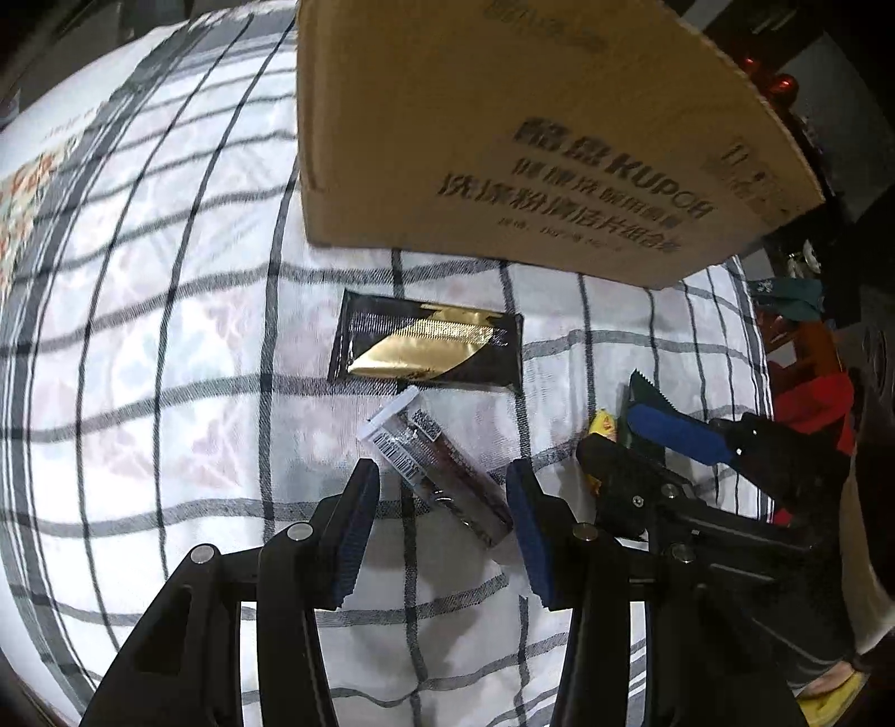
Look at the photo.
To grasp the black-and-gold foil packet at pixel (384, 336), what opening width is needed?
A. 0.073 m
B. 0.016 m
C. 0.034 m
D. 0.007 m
C.
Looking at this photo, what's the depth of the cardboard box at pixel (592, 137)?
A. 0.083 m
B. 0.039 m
A.
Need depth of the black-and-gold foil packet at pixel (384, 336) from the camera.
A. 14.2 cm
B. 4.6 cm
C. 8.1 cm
A.
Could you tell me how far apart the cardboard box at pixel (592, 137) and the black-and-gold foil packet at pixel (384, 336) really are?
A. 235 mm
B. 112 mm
B.
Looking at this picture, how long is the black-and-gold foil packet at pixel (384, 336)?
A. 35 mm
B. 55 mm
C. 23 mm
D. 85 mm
D.
